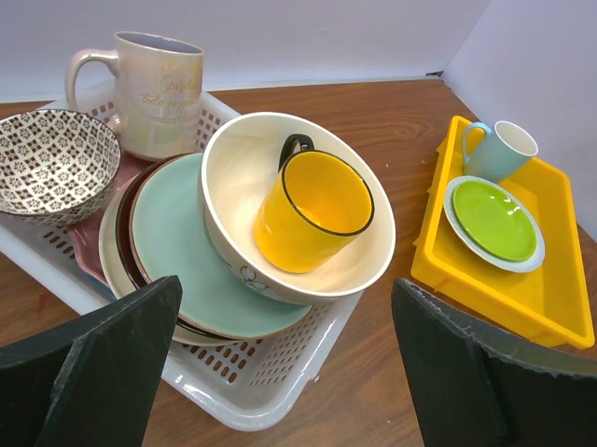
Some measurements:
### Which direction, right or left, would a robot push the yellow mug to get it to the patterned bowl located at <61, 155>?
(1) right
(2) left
2

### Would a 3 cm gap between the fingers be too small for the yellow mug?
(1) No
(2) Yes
2

